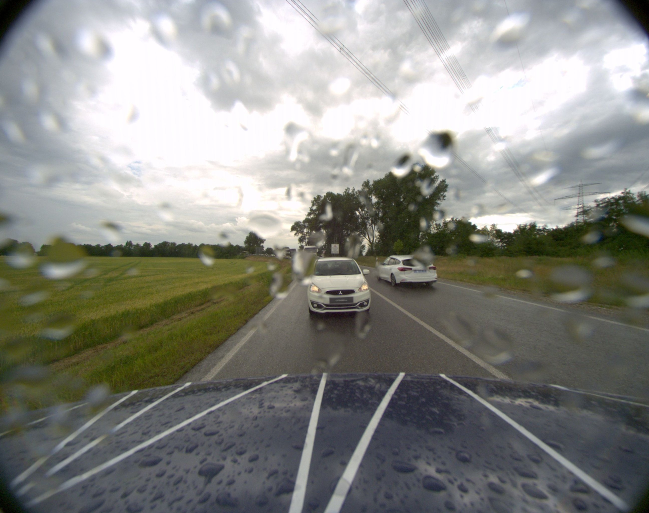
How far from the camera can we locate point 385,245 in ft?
262

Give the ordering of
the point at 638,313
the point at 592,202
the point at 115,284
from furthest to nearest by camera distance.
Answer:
1. the point at 592,202
2. the point at 115,284
3. the point at 638,313

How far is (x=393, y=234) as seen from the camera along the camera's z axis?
7100 cm

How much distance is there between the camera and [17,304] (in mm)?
10404

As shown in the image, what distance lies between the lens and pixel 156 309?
8.55m

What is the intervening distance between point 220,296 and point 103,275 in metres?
23.6

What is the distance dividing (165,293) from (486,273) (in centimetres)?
1971

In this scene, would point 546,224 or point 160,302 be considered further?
point 546,224

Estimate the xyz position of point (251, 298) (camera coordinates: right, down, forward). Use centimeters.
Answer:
(-294, 156, 898)

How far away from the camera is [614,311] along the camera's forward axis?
6.47 meters

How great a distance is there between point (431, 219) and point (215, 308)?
71.0 metres

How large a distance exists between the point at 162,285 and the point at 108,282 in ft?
25.9

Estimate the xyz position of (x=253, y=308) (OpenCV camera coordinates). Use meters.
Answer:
(-2.42, 1.65, 7.59)

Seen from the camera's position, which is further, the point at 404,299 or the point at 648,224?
the point at 648,224

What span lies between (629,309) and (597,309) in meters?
0.68

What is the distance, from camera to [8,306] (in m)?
9.91

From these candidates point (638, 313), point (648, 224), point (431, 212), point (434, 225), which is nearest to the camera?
point (638, 313)

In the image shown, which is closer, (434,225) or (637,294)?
(637,294)

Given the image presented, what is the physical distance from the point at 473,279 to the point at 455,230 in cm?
4952

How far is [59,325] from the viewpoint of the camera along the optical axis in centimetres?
664

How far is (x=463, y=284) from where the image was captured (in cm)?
1147

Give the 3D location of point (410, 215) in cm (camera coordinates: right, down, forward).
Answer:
(2656, -1360, 7180)

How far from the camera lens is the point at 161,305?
8.93 metres
